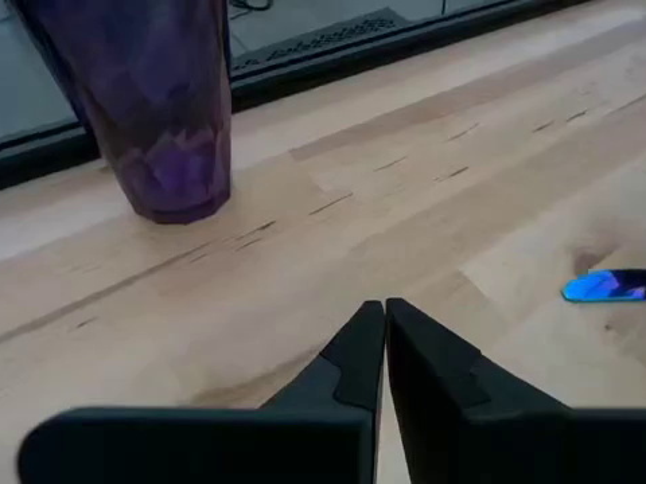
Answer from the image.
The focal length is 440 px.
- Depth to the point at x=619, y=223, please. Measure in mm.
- Roughly 270 millimetres.
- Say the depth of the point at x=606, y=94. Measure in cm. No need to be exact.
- The depth is 36 centimetres.
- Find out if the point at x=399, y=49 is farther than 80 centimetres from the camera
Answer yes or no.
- no
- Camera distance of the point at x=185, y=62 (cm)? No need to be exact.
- About 18 centimetres from the camera.
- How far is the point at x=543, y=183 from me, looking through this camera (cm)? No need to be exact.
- Roughly 29 centimetres from the viewpoint.
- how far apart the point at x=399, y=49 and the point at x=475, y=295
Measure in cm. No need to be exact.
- Around 24 centimetres.
